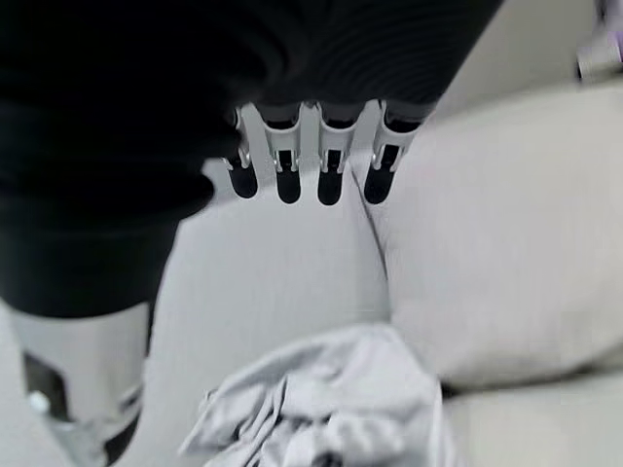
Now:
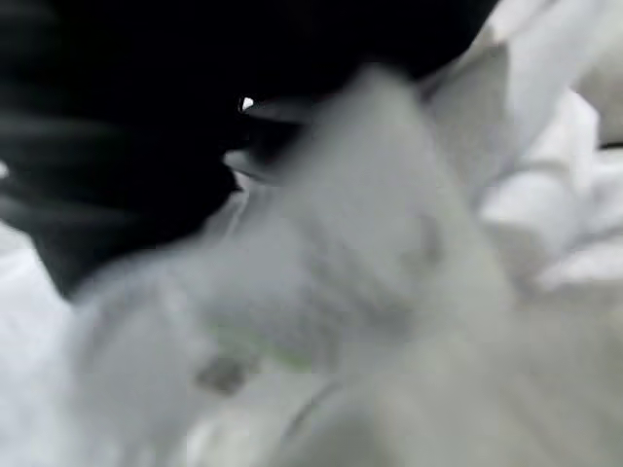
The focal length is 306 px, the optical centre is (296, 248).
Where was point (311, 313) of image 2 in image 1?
out of view
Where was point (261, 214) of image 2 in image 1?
out of view
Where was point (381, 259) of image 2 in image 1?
out of view
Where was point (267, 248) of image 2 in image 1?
out of view
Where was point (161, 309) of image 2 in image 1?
out of view
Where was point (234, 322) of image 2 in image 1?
out of view
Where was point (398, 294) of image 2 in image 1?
out of view
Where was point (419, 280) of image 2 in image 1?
out of view
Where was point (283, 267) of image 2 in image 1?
out of view
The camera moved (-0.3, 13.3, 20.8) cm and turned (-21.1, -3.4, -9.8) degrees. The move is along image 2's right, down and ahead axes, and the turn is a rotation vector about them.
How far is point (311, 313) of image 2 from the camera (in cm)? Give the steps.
In image 1: out of view, so can't triangulate
Depth by eye: about 7.9 cm
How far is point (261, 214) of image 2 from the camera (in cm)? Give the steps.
In image 1: out of view, so can't triangulate
Depth by eye: about 8.2 cm
